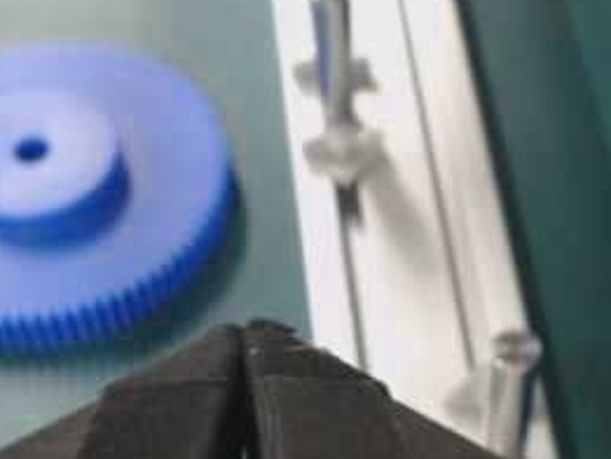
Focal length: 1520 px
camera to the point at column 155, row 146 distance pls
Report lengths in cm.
48.9 centimeters
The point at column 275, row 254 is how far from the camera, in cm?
47.7 centimeters
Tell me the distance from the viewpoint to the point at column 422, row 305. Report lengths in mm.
433 millimeters
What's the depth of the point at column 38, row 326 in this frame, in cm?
45.1 centimeters
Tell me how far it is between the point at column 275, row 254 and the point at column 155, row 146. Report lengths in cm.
5.3 centimeters
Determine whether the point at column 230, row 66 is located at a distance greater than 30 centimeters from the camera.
yes
